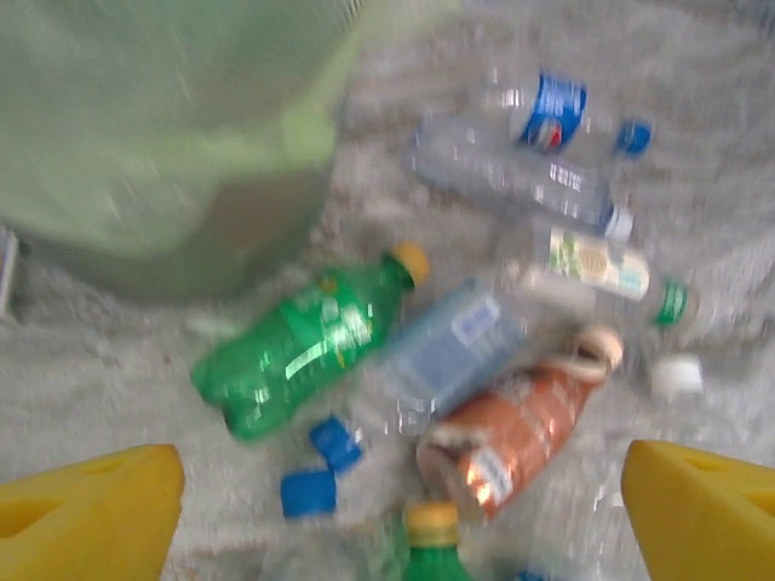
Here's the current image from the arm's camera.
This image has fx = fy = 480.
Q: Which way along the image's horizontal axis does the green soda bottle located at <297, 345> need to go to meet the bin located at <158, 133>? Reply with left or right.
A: left
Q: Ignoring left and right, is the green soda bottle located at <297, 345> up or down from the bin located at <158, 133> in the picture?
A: down
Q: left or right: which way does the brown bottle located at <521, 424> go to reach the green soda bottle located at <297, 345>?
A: left
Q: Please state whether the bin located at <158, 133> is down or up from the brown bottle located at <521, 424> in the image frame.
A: up
